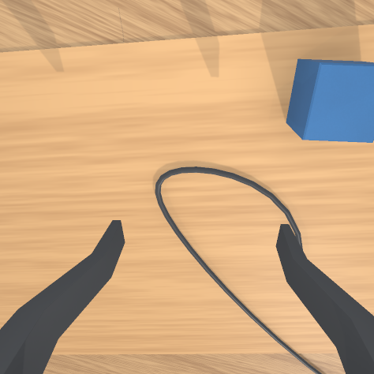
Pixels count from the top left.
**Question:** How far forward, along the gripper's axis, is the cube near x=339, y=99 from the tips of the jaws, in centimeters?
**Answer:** roughly 2.6cm

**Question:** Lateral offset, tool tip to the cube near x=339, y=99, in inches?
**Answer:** right: 2.7in

